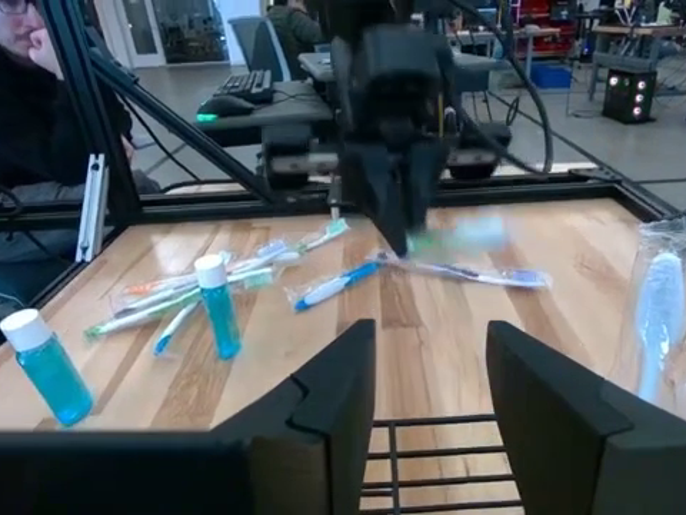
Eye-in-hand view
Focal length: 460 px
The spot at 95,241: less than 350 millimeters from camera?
no

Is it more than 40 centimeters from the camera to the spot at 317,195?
yes

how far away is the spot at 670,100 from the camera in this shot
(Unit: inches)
183.4 inches

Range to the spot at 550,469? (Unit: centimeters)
6.9 centimeters

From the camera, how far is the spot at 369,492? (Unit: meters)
0.289 meters

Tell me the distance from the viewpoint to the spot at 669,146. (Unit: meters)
3.622 meters

